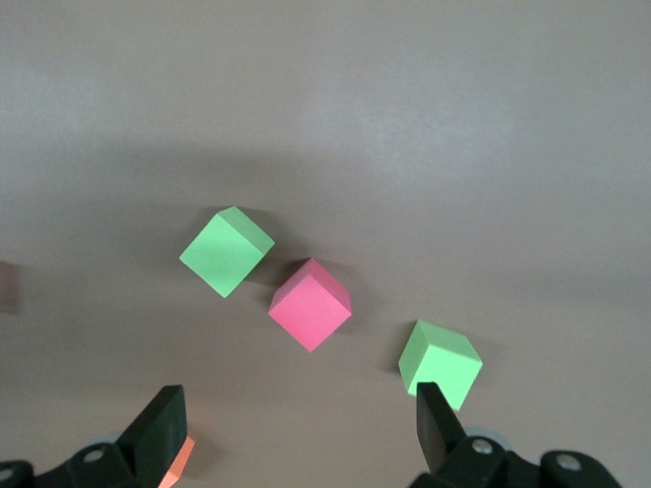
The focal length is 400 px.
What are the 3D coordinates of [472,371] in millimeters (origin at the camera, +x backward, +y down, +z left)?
(-401, 129, -148)

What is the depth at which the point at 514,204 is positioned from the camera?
1.366 feet

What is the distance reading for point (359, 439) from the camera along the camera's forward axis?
1.615 feet

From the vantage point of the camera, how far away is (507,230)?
0.42 meters

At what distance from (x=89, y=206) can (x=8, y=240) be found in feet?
0.34

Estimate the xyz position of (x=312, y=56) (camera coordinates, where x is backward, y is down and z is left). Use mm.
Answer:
(-383, -185, 15)

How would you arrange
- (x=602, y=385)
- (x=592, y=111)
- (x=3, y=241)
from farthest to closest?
(x=602, y=385), (x=3, y=241), (x=592, y=111)

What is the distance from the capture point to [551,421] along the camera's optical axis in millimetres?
483

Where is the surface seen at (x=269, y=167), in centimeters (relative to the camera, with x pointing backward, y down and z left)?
(-41.0, -8.2, 6.1)

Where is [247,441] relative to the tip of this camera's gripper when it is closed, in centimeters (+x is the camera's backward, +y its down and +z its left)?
(-33.1, 18.8, 9.1)

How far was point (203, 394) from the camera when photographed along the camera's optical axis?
479mm

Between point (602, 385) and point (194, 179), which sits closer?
point (194, 179)

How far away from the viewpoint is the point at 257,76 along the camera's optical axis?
38.8 cm

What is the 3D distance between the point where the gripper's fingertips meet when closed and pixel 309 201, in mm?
276

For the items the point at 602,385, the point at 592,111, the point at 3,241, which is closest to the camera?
the point at 592,111

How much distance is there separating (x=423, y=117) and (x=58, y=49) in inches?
14.49

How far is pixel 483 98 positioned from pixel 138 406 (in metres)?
0.53

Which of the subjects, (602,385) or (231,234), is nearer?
(231,234)

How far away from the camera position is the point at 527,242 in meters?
0.43

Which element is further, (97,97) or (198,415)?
(198,415)

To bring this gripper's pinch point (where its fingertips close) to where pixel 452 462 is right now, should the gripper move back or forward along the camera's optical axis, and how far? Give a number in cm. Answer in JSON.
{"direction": "back", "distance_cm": 6.3}

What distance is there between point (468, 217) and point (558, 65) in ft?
0.55

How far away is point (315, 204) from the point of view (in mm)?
420

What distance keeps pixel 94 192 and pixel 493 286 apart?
0.45 metres

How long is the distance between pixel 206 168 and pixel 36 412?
0.38 meters

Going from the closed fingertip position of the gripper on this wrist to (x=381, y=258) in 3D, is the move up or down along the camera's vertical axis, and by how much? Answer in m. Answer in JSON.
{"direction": "up", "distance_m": 0.045}

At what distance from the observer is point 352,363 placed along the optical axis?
466mm
